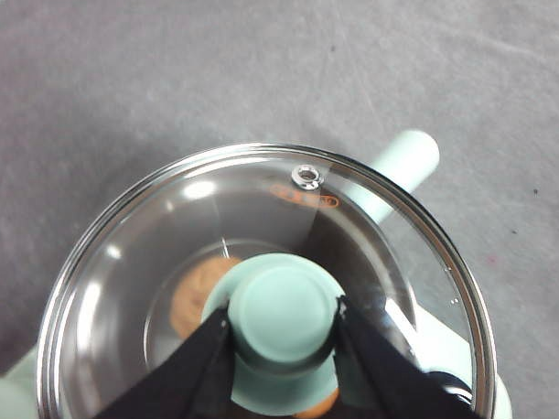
1. Estimate how far from the lens the lid located at (168, 230) is.
[a] 35.3cm [b] 8.4cm [c] 17.3cm
c
2. Which is closer to where the photo was taken from, the point at (26, 123) or the orange-brown potato located at (199, 285)?
[a] the point at (26, 123) [b] the orange-brown potato located at (199, 285)
b
3. camera to the point at (193, 277) distance pls
[a] 35.4cm [b] 18.0cm
b
4. Is the point at (99, 358) nearer the camera than the point at (525, 306), or is it the reverse?
[a] the point at (99, 358) [b] the point at (525, 306)
a
5. how far apart the lid located at (168, 230) and the point at (94, 125)
[a] 12.3cm [b] 52.4cm [c] 25.3cm
c
6. The point at (521, 405) and the orange-brown potato located at (199, 285): distance?
[a] 28.3cm [b] 47.3cm [c] 16.9cm [d] 79.3cm
a
7. Of the point at (94, 125) and the point at (491, 339), which is a longer way from the camera?
[a] the point at (491, 339) [b] the point at (94, 125)
b
